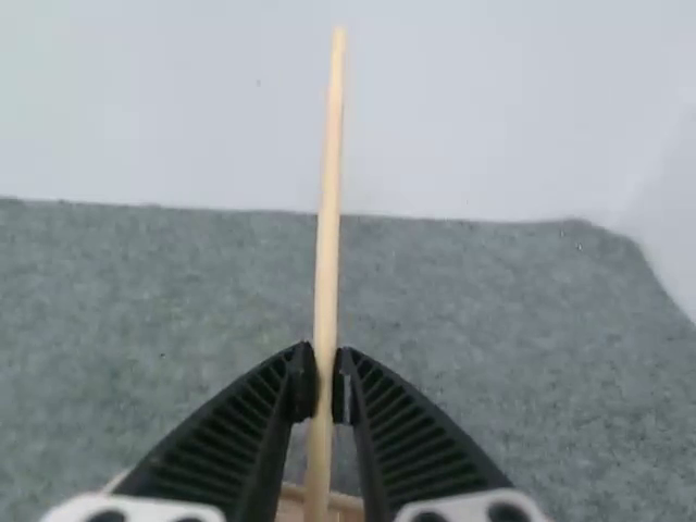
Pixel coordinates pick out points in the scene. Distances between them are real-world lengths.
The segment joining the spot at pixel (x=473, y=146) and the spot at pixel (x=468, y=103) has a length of 1.8 inches.
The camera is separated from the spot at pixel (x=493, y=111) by 18.0 inches.
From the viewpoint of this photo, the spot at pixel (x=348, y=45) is 15.3 inches away.
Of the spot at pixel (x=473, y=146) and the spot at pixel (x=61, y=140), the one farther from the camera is the spot at pixel (x=473, y=146).
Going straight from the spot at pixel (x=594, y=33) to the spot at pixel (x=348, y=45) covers 8.4 inches.
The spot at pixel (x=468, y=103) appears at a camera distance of 17.5 inches.
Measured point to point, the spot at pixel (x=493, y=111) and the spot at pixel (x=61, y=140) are 14.6 inches apart.
